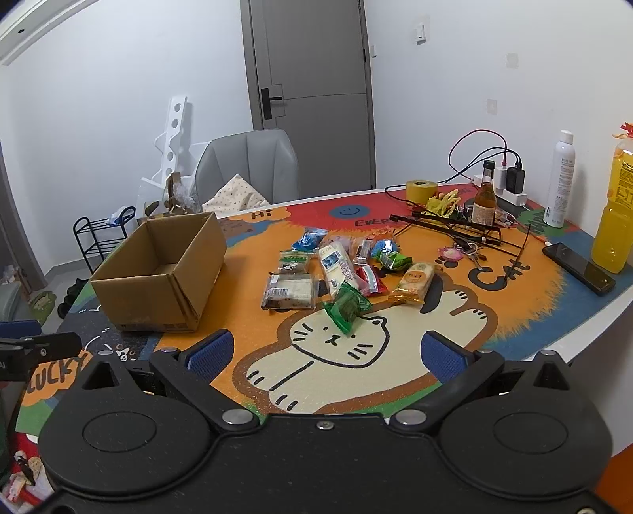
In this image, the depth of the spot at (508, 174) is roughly 0.667 m.
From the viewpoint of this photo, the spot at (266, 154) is 1.240 m away.
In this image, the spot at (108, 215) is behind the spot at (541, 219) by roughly 1.376 m.
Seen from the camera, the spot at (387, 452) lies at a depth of 0.046 m.
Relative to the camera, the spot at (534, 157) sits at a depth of 0.687 m.
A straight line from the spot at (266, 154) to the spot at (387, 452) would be 1.327 m long.
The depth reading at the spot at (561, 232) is 0.535 m.
